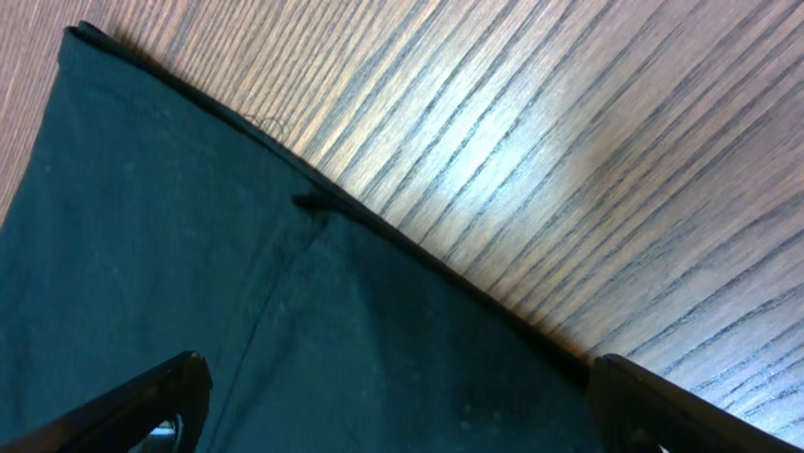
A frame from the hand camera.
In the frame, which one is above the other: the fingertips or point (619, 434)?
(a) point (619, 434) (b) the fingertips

(b)

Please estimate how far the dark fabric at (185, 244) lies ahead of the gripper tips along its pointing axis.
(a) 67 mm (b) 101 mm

(b)

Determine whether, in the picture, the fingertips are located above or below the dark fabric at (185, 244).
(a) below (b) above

(a)

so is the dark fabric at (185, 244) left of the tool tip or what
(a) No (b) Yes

(b)

